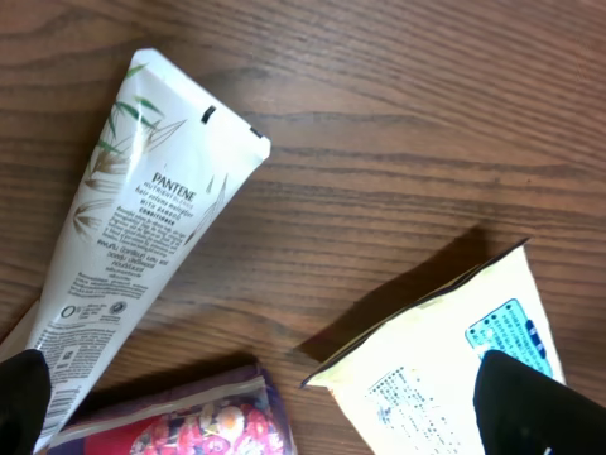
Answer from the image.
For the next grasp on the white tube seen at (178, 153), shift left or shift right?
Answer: Left
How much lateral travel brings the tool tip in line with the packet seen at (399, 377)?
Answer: Right 77 mm
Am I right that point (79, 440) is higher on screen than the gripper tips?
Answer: No
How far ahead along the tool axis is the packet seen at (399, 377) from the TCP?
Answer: 89 mm
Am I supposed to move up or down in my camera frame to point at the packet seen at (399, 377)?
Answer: Down
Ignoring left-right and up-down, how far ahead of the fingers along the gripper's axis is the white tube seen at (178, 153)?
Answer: 95 mm
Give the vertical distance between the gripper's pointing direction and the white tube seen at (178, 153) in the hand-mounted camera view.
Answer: Up 25 mm
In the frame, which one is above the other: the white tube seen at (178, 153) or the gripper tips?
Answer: The white tube seen at (178, 153)
